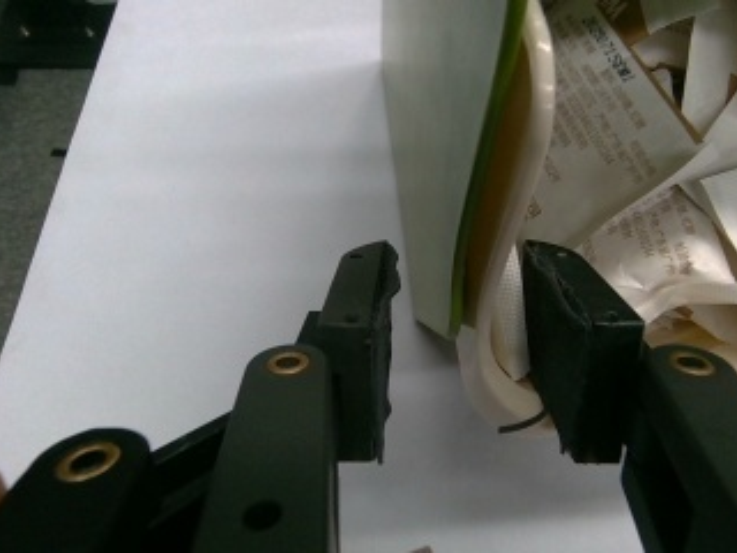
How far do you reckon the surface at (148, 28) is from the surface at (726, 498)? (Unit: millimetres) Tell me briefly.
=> Around 264 mm.
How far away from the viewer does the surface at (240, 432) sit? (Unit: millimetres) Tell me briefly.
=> 62 mm or so.
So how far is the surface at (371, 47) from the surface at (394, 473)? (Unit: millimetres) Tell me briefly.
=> ~179 mm
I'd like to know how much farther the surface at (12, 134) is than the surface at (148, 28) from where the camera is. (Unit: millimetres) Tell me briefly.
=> 837 mm behind.
